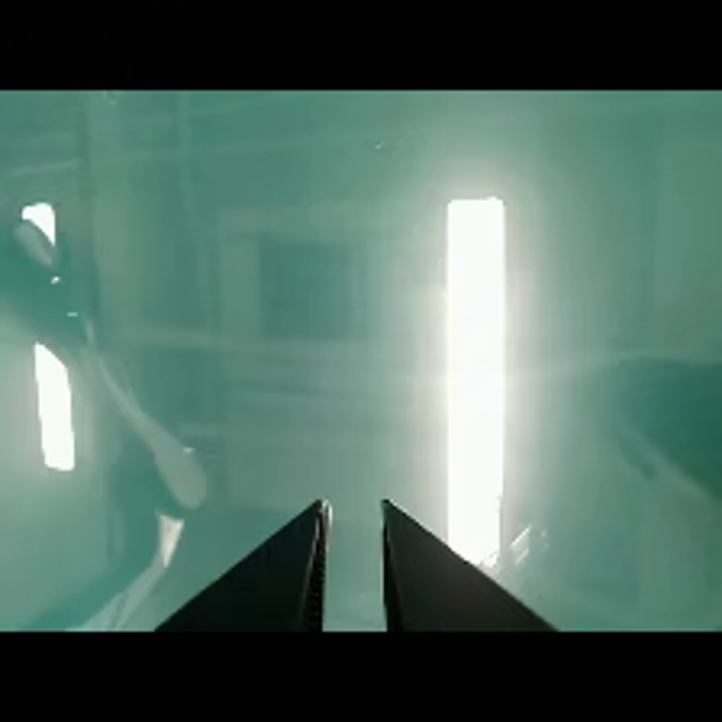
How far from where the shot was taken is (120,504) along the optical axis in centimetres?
35.5

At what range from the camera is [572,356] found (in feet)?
0.779

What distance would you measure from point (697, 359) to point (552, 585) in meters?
0.089

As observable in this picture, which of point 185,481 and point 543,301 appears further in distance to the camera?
point 185,481

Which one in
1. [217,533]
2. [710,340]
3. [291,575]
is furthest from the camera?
[217,533]

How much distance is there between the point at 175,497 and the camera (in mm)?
337

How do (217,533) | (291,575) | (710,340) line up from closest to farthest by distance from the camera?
(291,575), (710,340), (217,533)

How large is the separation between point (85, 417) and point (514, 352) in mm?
209

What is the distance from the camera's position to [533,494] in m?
0.252

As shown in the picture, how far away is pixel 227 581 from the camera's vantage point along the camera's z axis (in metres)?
0.125

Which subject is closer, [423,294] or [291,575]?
[291,575]

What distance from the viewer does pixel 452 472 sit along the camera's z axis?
0.870 feet

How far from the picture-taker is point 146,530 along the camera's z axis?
1.148 ft

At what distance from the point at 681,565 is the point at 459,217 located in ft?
0.432

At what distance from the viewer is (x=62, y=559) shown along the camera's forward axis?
384 millimetres

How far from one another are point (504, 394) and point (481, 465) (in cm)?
2.7

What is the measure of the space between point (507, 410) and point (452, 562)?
13.1 cm

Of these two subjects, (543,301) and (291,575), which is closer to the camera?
(291,575)

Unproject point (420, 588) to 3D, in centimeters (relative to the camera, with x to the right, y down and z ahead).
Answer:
(1.7, 3.0, 12.0)

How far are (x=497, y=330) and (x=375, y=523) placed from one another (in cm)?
8.9

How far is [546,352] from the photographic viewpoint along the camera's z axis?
9.50 inches

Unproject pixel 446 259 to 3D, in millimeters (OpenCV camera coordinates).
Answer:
(45, -48, 251)

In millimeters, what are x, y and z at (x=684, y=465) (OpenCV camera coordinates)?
(114, 20, 227)
